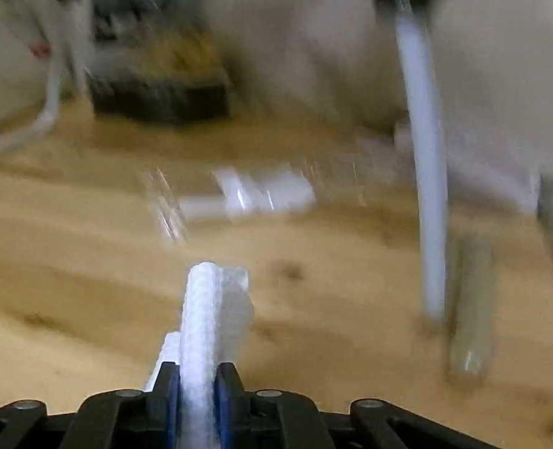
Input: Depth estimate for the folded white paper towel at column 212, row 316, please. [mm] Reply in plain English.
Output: The folded white paper towel at column 212, row 316 appears at a camera distance of 136 millimeters.
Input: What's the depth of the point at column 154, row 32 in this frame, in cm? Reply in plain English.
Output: From the viewpoint of this photo, the point at column 154, row 32 is 54.1 centimeters away.
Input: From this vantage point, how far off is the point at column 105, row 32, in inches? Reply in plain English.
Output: From the viewpoint of this photo, the point at column 105, row 32 is 21.9 inches away.
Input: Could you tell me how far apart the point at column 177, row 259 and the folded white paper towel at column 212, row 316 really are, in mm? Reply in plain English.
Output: distance from the point at column 177, row 259 to the folded white paper towel at column 212, row 316 is roughly 185 millimeters
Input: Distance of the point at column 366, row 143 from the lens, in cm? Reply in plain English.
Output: The estimated depth of the point at column 366, row 143 from the camera is 51.1 centimeters.
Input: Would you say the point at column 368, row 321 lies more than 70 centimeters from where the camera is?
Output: no
